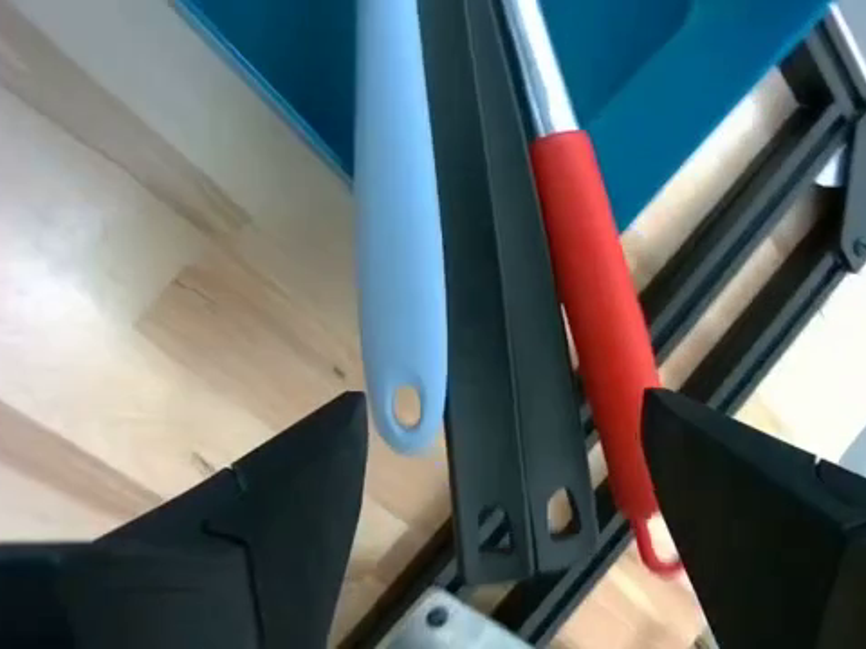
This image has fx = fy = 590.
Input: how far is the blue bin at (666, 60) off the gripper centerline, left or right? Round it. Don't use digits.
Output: Seven centimetres right
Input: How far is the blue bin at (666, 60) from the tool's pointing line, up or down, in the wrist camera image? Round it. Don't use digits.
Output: Seven centimetres up
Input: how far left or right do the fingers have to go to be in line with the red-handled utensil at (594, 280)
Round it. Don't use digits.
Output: Three centimetres right
